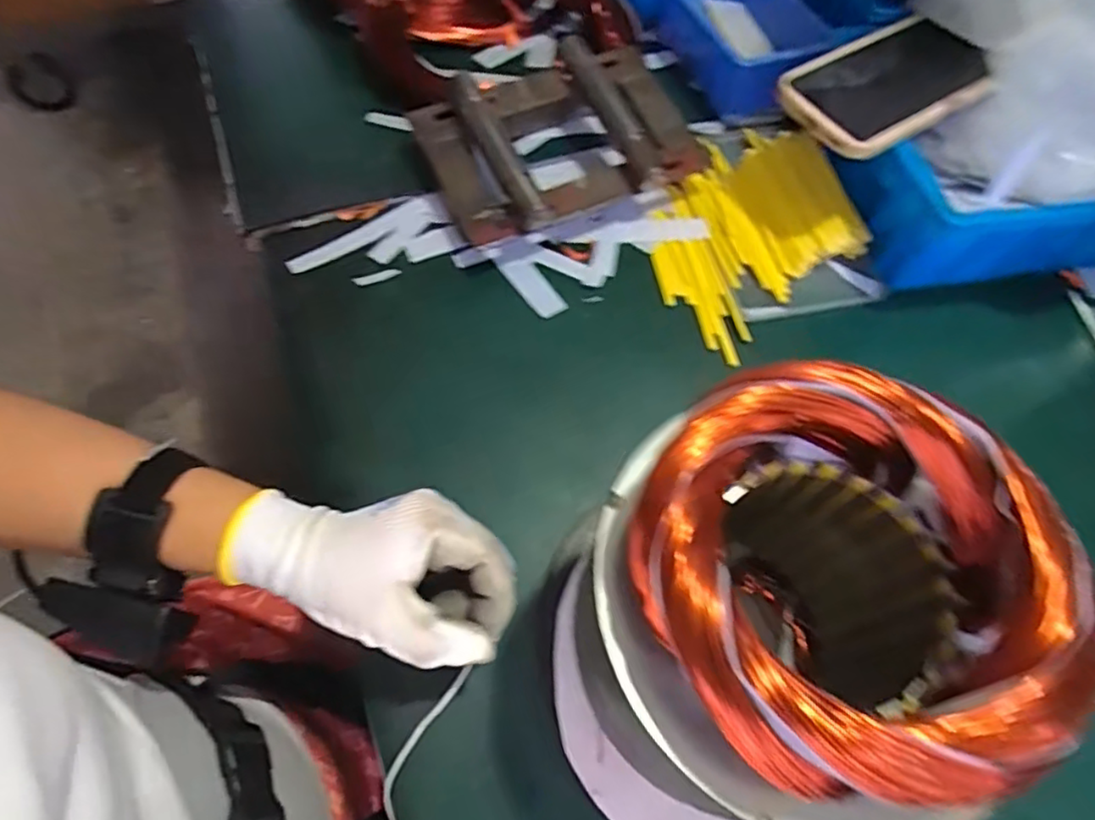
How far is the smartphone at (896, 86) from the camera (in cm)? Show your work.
Opposite edges: (801, 127), (976, 46)
Actual size across the view: about 13.3 cm
Size in the image = sqrt((976 - 801)^2 + (127 - 46)^2) = 193 px
Focal length: about 650 px
Depth = focal length * actual size / size in the image = 650 * 13.3 / 193 = 44.8 cm
